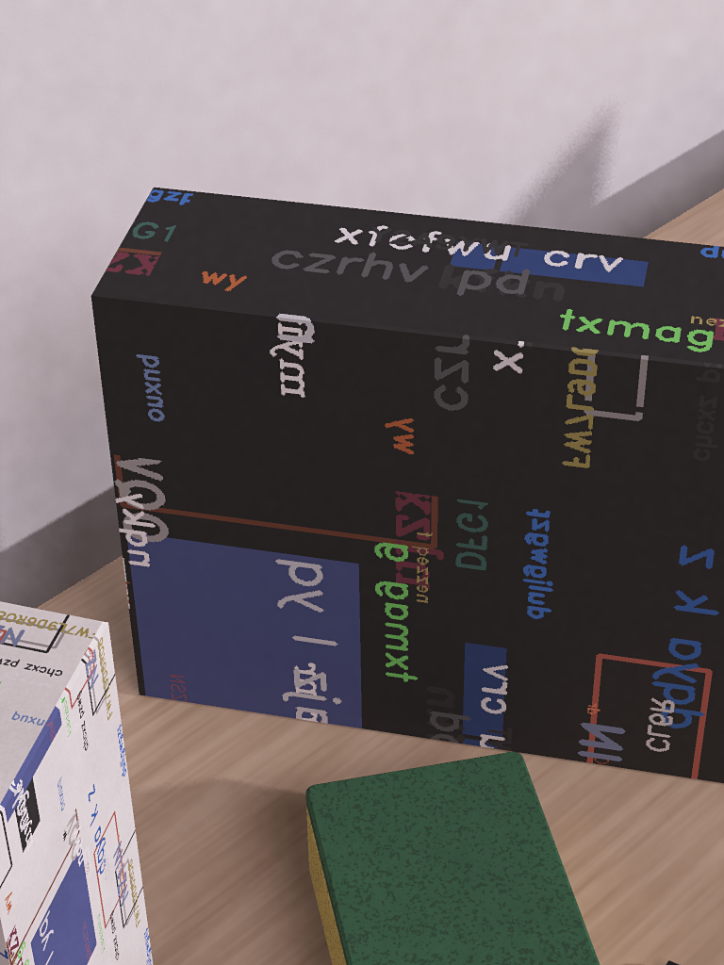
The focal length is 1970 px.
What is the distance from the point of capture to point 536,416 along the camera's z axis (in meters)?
0.553

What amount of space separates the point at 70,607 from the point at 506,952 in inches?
9.14

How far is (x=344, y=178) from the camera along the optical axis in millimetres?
806

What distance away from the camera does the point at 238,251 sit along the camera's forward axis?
22.68 inches

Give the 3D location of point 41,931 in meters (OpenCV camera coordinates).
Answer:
(-0.062, 0.087, 0.381)

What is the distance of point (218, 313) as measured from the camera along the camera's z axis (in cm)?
55.5

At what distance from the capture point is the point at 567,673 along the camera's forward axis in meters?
0.614

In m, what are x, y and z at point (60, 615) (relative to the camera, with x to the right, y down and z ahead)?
(-0.059, 0.026, 0.389)

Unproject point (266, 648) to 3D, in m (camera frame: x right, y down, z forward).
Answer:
(-0.031, 0.054, 0.636)

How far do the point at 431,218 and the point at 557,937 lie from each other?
21.2cm

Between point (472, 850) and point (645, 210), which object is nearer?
point (472, 850)

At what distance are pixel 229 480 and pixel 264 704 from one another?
0.095 m

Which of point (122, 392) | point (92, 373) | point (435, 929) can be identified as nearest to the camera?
point (435, 929)

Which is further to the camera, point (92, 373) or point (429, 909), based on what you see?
point (92, 373)

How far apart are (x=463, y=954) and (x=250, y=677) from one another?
0.470 ft

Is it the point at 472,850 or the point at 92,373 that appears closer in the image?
the point at 472,850

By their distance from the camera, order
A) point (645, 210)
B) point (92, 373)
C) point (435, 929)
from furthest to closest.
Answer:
point (645, 210)
point (92, 373)
point (435, 929)

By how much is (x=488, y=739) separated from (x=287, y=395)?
14.5 cm

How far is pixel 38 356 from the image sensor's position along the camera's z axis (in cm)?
72.6

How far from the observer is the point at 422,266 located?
569 millimetres

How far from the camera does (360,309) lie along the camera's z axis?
552mm

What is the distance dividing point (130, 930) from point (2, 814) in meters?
0.095

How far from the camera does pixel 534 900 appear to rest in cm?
54.9
